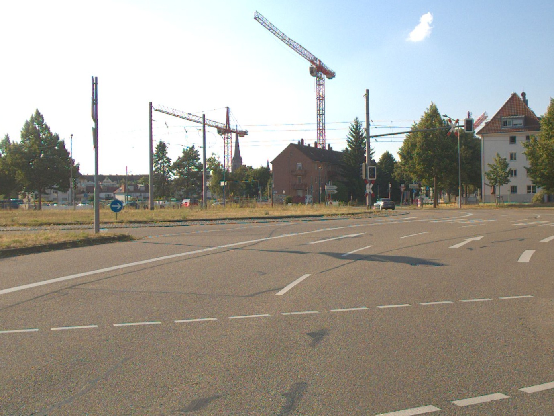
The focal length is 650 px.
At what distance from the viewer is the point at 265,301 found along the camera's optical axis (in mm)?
9363

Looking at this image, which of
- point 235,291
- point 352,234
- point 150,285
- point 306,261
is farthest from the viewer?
point 352,234

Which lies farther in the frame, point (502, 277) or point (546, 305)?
point (502, 277)

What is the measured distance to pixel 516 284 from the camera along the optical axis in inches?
429

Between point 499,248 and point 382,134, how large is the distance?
103 feet

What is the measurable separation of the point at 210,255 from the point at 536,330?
413 inches

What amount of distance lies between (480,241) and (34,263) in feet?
41.1

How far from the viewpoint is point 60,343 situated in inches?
269

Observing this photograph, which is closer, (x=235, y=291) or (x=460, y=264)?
(x=235, y=291)

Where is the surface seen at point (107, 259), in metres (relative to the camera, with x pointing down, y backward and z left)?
(1.15, -15.46, 3.98)

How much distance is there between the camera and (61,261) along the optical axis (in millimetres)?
15153

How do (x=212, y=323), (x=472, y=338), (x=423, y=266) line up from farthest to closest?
(x=423, y=266)
(x=212, y=323)
(x=472, y=338)

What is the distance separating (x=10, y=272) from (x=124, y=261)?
8.96 feet

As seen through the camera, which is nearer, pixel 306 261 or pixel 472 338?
pixel 472 338

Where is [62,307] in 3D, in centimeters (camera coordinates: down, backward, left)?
(129, -904, 293)

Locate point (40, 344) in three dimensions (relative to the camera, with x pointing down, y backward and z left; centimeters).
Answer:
(133, -680, 242)

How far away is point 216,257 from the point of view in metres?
16.0

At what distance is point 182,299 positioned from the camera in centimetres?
965

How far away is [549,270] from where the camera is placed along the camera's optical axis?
12.8m

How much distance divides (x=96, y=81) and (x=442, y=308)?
1611 centimetres

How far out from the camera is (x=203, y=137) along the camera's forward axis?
202ft

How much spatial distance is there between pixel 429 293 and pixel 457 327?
2.56 m

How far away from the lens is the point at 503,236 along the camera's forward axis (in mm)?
21328
